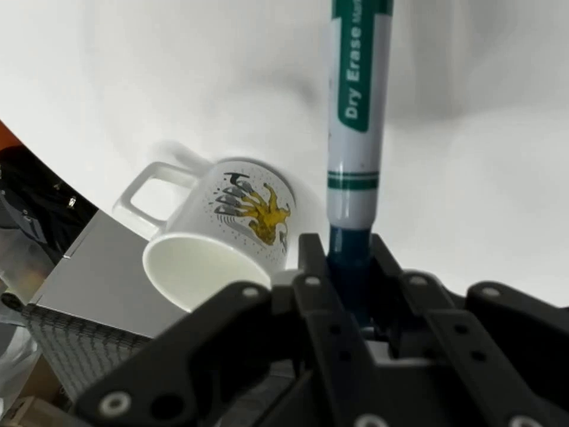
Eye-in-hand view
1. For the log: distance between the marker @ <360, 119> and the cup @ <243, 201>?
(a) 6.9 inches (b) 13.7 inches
(a)
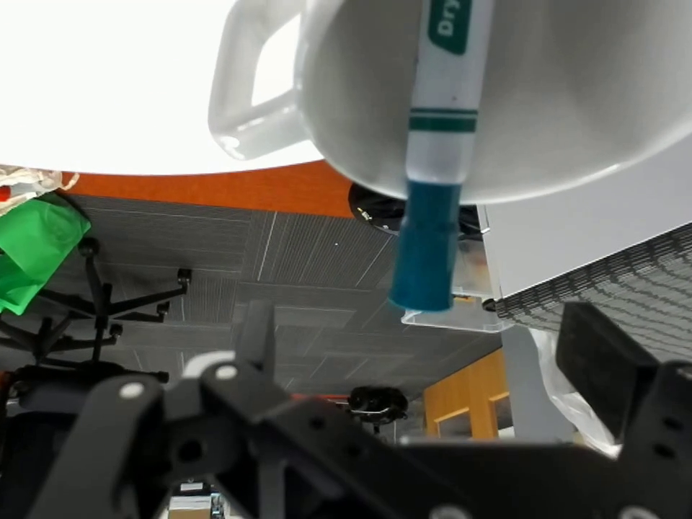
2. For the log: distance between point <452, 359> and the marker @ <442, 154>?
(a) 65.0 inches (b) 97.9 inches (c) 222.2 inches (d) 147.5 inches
(d)
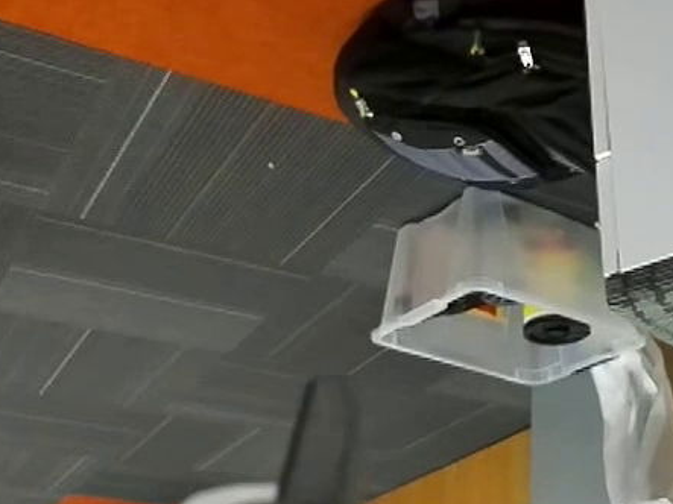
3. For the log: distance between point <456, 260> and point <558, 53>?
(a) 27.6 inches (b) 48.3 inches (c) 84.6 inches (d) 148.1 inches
(a)
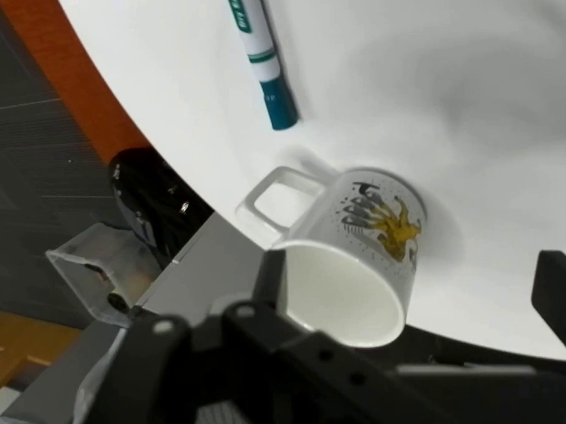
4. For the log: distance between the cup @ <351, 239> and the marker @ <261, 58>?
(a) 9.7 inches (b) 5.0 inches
(b)
